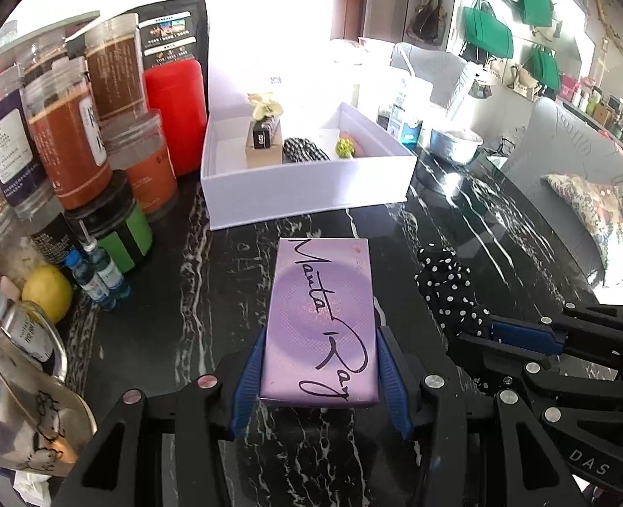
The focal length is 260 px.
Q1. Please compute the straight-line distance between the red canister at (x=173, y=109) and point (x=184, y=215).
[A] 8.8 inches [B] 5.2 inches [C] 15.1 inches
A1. B

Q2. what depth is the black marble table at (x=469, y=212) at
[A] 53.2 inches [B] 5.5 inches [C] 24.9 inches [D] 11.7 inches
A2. D

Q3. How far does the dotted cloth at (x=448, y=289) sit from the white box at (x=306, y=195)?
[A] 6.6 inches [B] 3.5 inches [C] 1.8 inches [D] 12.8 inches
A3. A

